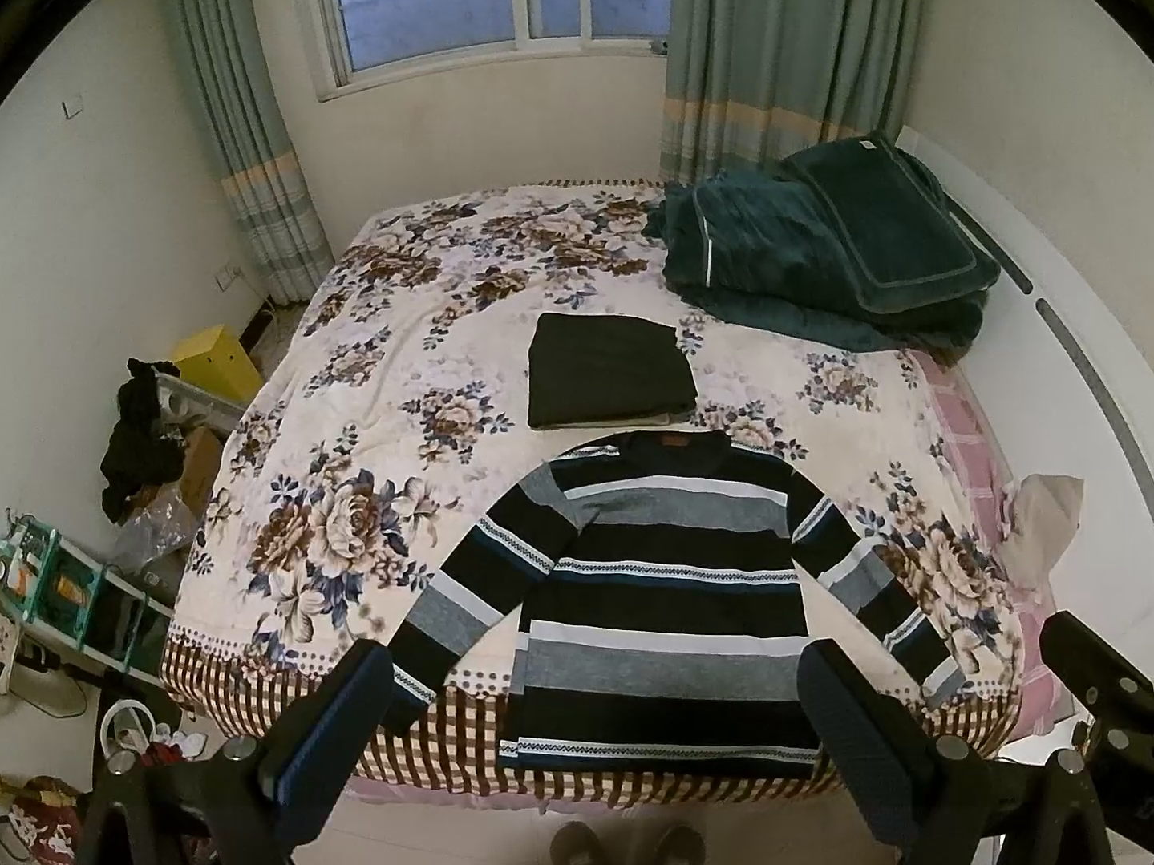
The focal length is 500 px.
If the dark garment seen at column 845, row 234 gets towed away from the middle of the image, which side goes last, right or left?
Left
Suppose a drawer is sized exactly for the dark garment seen at column 845, row 234. Could the black garment seen at column 596, row 368 go in it?
Yes
